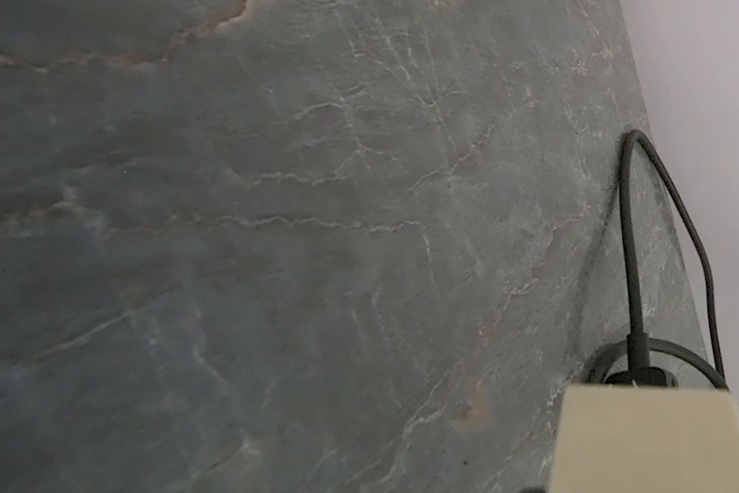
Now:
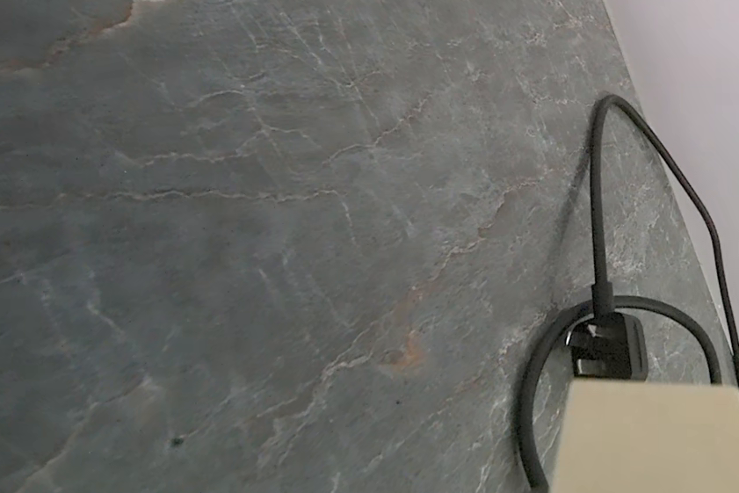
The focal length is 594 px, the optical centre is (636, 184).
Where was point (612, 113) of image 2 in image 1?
[635, 149]
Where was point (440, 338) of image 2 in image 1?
[501, 390]
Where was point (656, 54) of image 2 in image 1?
[667, 90]
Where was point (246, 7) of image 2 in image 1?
[346, 10]
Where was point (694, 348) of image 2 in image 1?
hidden
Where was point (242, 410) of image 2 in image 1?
[332, 477]
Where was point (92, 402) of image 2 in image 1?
[194, 470]
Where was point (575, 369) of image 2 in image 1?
hidden
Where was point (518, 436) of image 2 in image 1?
out of view
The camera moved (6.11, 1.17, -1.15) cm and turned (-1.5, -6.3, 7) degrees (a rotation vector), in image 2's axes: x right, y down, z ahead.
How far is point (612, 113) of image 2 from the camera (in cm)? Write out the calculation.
Same point in image 1: (635, 149)
Lens distortion: small
With the camera's turn undone = (635, 149) rotated by (1.5, 6.3, -7) degrees = (695, 130)
Disparity in x = 695 - 612 = 83 px
Pixels from centre = 695 - 636 = 59 px
Depth = (focal length * move right - pixels from centre * move ahead) / disparity = (594 * 6.11 - 59 * (-1.15)) / 83 = (3629.34 - (-67.85)) / 83 = 3697.19 / 83 = 44.5 cm
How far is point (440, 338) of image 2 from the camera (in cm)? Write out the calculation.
Same point in image 1: (501, 390)
Lens distortion: small, but non-square pixels can throw off triangulation
Depth by eye ~ 23.5 cm
